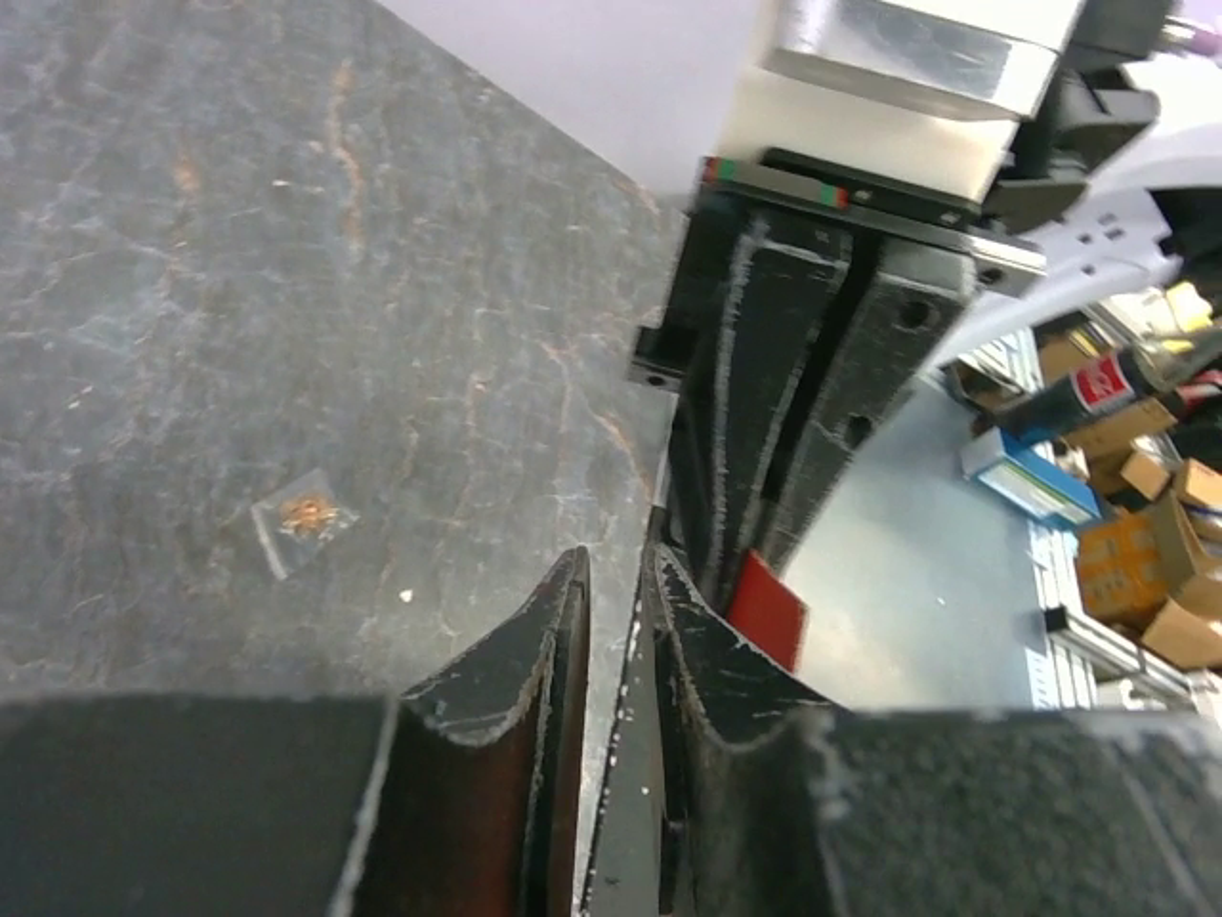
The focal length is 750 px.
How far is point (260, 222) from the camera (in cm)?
47.2
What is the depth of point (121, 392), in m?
0.387
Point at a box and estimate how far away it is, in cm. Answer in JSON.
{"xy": [1051, 495], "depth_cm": 84.0}
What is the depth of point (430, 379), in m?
0.497
